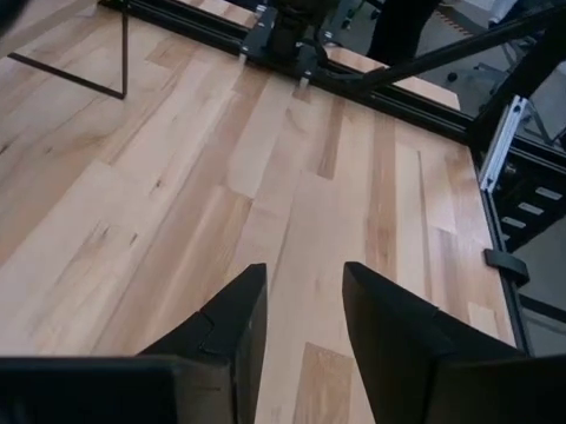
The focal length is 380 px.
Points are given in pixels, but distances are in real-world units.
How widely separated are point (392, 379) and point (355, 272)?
29 millimetres

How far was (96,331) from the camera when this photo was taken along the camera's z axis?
0.295m

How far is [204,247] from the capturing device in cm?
37.7

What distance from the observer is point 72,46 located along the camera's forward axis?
525 mm

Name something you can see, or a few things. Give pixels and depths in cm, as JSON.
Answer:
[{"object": "bare table", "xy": [131, 237], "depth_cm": 36.0}]

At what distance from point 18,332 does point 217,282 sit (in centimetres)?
16.0

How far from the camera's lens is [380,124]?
0.637 metres

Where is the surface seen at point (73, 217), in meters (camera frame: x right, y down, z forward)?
(-0.198, 0.005, 0.355)

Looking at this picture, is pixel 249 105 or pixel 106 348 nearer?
pixel 106 348

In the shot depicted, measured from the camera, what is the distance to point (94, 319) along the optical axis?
30.1 centimetres

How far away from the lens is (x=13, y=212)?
1.113 ft

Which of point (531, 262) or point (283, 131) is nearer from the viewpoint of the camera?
point (283, 131)

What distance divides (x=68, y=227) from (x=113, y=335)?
0.377ft

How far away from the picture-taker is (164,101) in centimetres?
50.8

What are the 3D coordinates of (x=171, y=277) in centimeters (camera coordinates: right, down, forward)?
(-10.2, 6.0, 34.5)

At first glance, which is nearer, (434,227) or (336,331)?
(336,331)

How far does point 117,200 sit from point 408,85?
0.618m

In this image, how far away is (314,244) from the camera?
423mm
